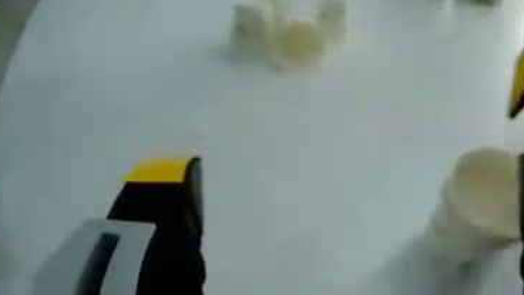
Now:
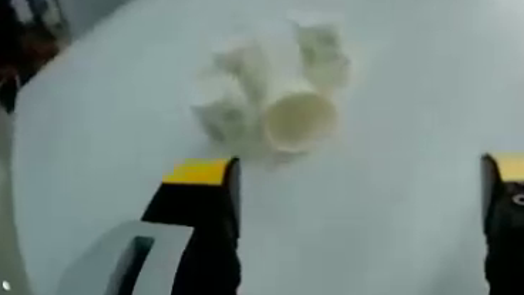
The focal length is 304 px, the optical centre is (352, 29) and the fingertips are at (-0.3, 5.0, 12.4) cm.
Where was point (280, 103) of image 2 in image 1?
[294, 26]
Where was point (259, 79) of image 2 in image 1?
[284, 14]
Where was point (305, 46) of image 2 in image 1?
[322, 11]
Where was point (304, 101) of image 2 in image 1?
[310, 33]
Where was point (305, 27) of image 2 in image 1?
out of view
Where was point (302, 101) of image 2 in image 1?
[310, 32]
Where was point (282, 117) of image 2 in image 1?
[292, 40]
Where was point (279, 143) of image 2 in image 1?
[282, 58]
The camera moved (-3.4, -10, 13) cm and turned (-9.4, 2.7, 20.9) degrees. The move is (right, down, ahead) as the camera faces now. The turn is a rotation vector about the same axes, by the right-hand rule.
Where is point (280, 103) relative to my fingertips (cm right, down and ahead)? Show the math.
In image 1: (294, 26)
Lens distortion: small
With the camera's turn undone = (294, 26) rotated by (9.4, -2.7, -20.9) degrees = (272, 1)
Parallax in y = 1 - 103 = -102 px
Pixels from centre = 1 - 29 = -28 px
Depth = (focal length * move down - pixels from centre * move ahead) / parallax = (304 * (-10) - (-28) * 13) / (-102) = (-3040 - (-364)) / (-102) = -2676 / (-102) = 26.2 cm
Right of the camera: about -6.6 cm
Down from the camera: about 6.7 cm
From the fingertips = (right, down, depth) - fingertips = (-6.6, 6.7, 26.2) - (-0.3, 5.0, 12.4) = (-6.3, 1.7, 13.8) cm
If I closed now, would that point be between the fingertips? no
